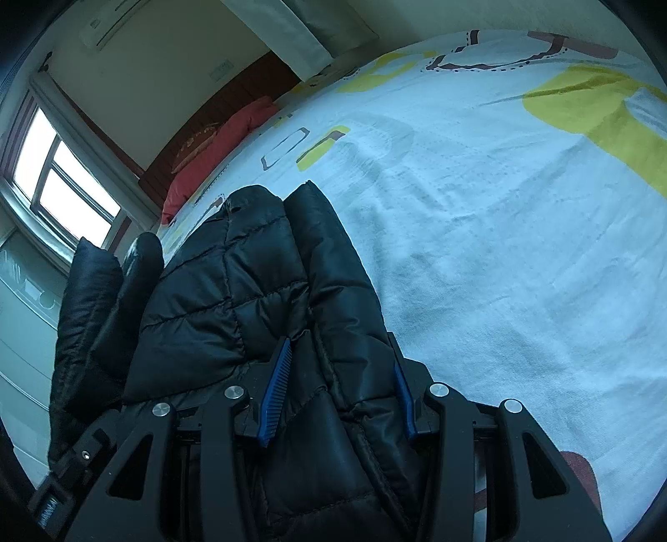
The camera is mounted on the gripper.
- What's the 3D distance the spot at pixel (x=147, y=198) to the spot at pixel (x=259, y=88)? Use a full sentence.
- Taking depth into account, the spot at pixel (x=147, y=198) and the spot at pixel (x=259, y=88) are 1112 millimetres apart.
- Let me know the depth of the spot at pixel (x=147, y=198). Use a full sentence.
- The range from the camera to the spot at pixel (x=147, y=198) is 1453 millimetres.
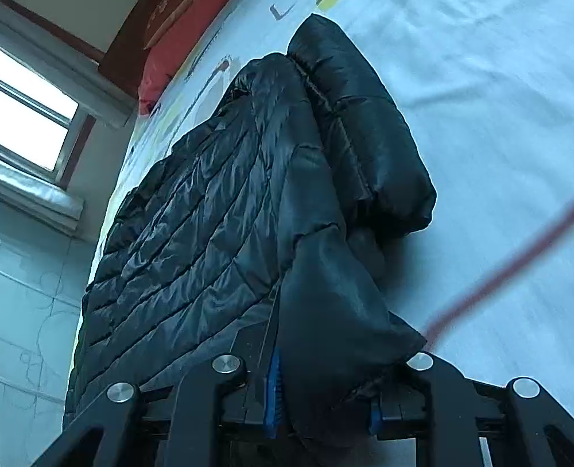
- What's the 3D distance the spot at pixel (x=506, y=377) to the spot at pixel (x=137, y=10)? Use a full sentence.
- Taking depth into account, the spot at pixel (x=506, y=377) and the spot at pixel (x=137, y=10) are 2060 millimetres apart.
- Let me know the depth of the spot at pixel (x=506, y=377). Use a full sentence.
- The range from the camera to the spot at pixel (x=506, y=377) is 99 millimetres.
